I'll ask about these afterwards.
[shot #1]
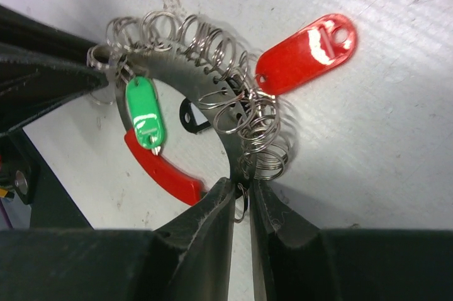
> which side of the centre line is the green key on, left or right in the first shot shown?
left
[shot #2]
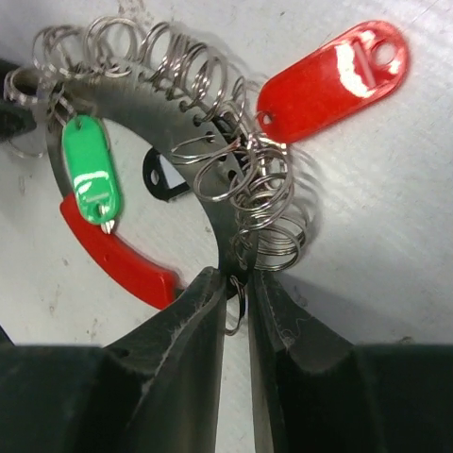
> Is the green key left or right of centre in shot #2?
left
